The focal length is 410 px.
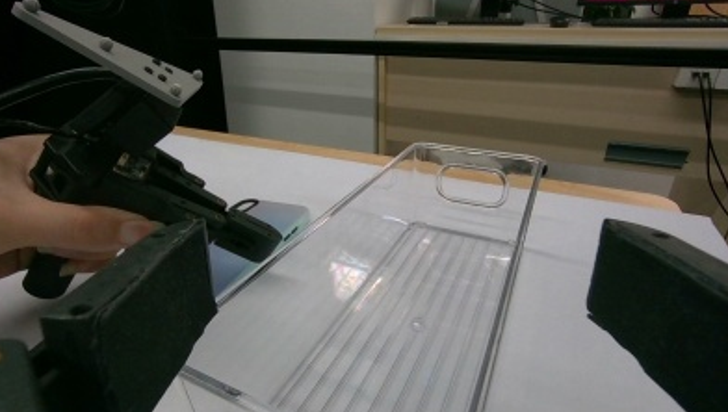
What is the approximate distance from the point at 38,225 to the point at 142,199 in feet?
0.151

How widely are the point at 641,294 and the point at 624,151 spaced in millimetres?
1453

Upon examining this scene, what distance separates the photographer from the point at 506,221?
321mm

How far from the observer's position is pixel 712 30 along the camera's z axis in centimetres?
108.0

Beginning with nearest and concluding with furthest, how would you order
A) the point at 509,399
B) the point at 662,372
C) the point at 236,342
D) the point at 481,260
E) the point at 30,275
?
the point at 662,372 < the point at 236,342 < the point at 509,399 < the point at 30,275 < the point at 481,260

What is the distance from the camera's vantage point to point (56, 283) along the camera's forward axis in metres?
0.241

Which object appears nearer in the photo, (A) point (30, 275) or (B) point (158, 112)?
(B) point (158, 112)

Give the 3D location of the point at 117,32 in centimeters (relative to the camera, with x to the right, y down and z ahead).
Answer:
(-85.2, -60.2, 138.6)

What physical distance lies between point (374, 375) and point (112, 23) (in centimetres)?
161.4

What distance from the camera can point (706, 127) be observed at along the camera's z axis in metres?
1.125

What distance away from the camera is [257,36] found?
1641 mm

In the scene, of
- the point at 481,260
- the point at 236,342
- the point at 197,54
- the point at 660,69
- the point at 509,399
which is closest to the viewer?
the point at 236,342

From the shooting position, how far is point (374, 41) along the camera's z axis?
3.838 ft

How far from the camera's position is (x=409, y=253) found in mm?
313

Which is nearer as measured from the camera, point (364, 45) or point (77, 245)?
point (77, 245)

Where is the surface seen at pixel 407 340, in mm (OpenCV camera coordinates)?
(25, 77, 229)

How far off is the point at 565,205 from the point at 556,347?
20.3 centimetres

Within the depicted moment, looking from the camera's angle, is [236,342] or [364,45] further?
[364,45]

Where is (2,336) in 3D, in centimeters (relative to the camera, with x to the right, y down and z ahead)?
(-21.0, 7.6, 23.3)

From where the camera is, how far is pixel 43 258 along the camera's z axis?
23.4cm

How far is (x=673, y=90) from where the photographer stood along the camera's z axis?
45.94 inches

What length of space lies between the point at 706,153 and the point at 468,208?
1283 mm

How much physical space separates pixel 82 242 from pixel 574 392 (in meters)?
0.256
